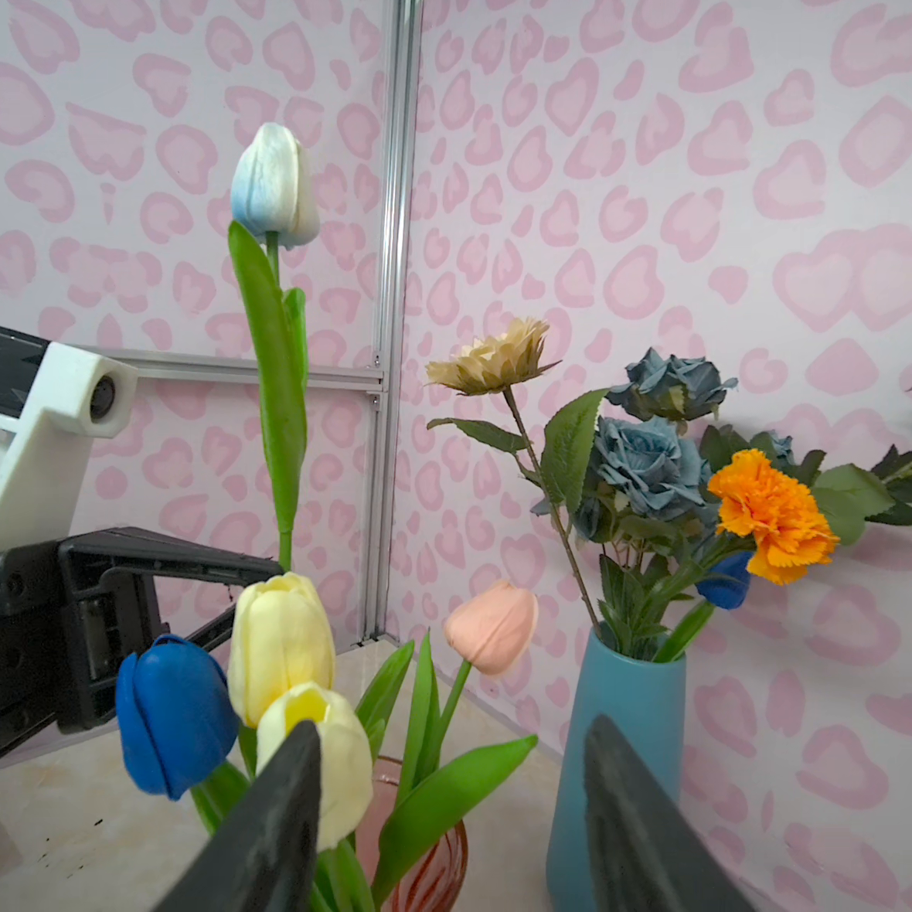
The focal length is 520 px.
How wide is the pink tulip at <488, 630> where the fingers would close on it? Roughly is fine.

Looks like 0.04 meters.

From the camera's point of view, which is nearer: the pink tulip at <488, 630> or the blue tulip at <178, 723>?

The blue tulip is closest.

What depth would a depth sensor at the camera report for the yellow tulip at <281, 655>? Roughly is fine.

It's about 0.15 meters away.

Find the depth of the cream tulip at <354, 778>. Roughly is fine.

Somewhere near 0.14 meters.

